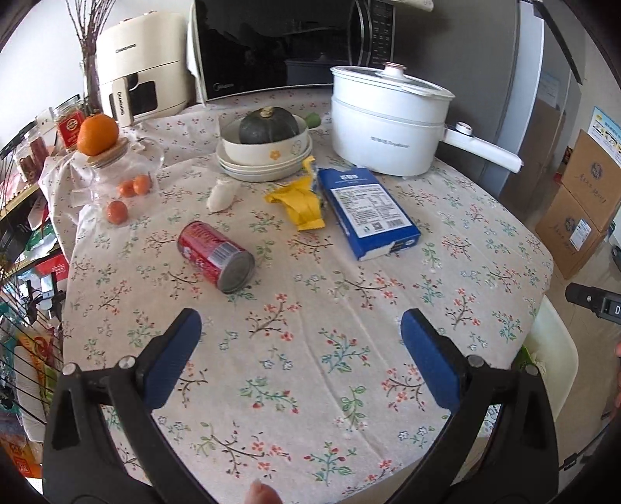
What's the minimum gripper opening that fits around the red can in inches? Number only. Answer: 1.7
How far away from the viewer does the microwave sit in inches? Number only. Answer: 13.3
